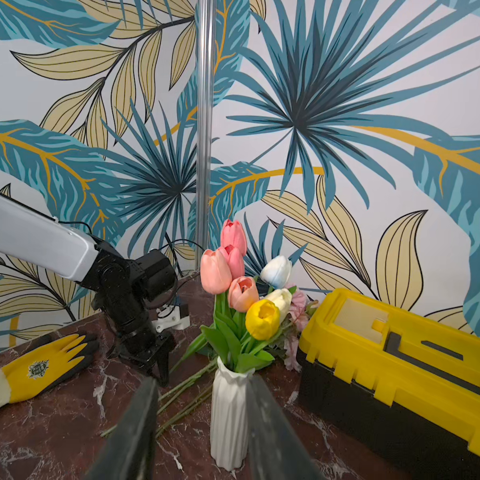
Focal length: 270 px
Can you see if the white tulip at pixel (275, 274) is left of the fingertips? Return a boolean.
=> False
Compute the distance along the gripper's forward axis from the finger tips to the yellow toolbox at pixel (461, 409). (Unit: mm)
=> 153 millimeters.
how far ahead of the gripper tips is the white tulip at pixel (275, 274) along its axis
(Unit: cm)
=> 22.6 centimeters.
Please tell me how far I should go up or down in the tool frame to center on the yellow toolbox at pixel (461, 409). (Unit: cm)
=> Down 24.4 centimeters.
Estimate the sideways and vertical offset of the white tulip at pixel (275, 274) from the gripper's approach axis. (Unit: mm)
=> Right 93 millimeters, down 106 millimeters.
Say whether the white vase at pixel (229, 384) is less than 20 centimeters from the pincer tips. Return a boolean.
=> False
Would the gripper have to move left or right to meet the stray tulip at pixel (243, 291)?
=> Right.
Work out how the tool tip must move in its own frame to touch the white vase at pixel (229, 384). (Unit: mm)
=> Right 37 millimeters, down 238 millimeters, forward 178 millimeters.
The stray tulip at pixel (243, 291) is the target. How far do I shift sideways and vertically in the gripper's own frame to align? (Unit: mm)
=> Right 43 millimeters, down 87 millimeters.
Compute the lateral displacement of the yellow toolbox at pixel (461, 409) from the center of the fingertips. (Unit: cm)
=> Right 32.6 centimeters.
